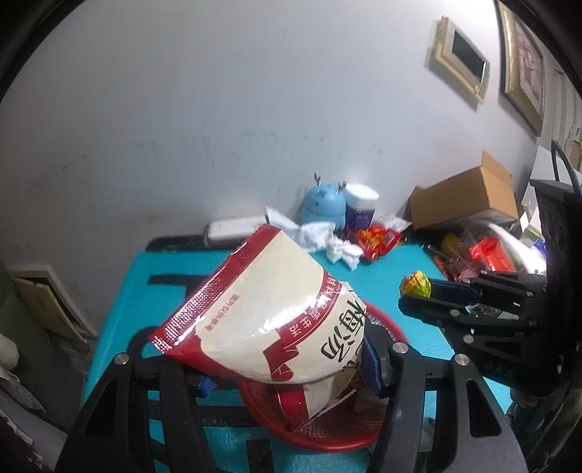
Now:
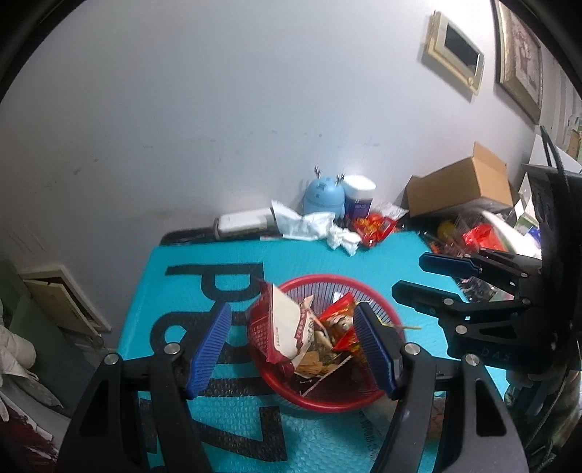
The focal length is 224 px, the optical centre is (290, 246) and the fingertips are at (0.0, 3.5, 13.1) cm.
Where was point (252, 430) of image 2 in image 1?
[238, 464]
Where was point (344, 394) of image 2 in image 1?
[344, 427]
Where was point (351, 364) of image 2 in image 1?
[355, 396]
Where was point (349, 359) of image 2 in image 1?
[353, 393]
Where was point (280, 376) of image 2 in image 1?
[270, 407]
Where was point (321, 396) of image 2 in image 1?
[317, 433]
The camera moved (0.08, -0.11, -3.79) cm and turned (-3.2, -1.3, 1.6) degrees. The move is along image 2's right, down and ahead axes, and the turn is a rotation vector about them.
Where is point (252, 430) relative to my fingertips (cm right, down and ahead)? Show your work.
In image 1: (238, 464)
Lens distortion: too large to triangulate
Depth ≈ 18.1 cm
Right of the camera ≈ -4.1 cm
Down from the camera ≈ 20.3 cm
Offset = (right, down, depth) - fingertips = (-4.1, 20.3, 18.1) - (0.0, 3.5, 13.1) = (-4.1, 16.8, 5.0) cm
Would the fingertips close on that exact spot? no
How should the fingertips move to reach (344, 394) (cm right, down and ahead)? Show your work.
In image 1: (344, 427)
Lens distortion: too large to triangulate
Depth ≈ 18.8 cm
Right of the camera ≈ 5.5 cm
Down from the camera ≈ 15.2 cm
Offset = (right, down, depth) - fingertips = (5.5, 15.2, 18.8) - (0.0, 3.5, 13.1) = (5.5, 11.7, 5.7) cm
Would the fingertips close on that exact spot? no
